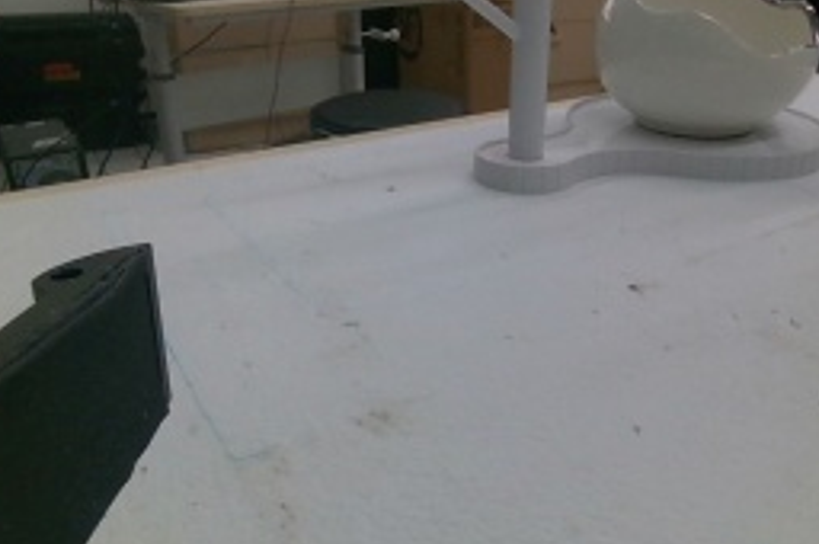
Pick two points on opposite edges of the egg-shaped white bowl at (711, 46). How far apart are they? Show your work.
True size ~ 12.2 cm
Edges: (603, 11), (793, 95)
Size in the image = sqrt((793 - 603)**2 + (95 - 11)**2) = 208 px
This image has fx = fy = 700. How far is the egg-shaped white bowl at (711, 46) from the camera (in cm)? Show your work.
Distance = focal length * true size / size in the image = 700 * 12.2 / 208 = 41.1 cm
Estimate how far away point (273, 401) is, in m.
0.218
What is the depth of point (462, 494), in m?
0.182
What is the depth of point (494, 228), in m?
0.340
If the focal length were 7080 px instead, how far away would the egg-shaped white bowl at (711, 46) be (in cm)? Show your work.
Distance = focal length * true size / size in the image = 7080 * 12.2 / 208 = 415.3 cm
